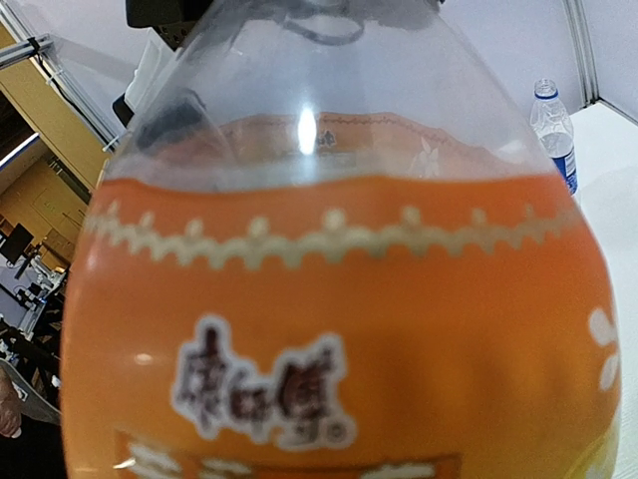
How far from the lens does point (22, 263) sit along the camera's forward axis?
111.26 inches

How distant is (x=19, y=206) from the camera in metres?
3.502

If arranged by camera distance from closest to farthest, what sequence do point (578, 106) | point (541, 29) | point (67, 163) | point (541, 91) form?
point (541, 91), point (541, 29), point (578, 106), point (67, 163)

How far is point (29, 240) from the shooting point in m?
3.005

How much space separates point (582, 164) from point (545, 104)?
0.757ft

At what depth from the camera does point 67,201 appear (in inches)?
159.26

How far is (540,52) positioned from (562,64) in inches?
2.61

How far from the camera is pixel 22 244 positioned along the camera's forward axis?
114.46 inches

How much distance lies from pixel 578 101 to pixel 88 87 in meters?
1.120

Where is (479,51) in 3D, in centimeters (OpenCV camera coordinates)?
(33.8, -37.9, 56.0)

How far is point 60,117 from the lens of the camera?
4.075 feet

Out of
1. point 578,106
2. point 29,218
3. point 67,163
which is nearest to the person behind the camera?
point 578,106

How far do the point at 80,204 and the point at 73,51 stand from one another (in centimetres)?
463.5

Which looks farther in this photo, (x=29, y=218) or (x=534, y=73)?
(x=29, y=218)

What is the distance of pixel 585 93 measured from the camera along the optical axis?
0.569m

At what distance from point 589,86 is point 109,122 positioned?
1101 mm

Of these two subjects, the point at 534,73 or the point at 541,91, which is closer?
the point at 541,91

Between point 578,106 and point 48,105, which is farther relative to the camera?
point 48,105

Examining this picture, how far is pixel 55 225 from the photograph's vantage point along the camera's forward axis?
12.845 feet

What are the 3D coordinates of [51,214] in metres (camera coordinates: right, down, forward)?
(-3.669, -0.370, 3.876)

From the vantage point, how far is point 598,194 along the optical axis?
0.411 meters

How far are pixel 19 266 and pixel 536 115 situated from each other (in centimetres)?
429.2

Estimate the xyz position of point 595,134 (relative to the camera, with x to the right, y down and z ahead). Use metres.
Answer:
(0.542, -0.202, 0.476)
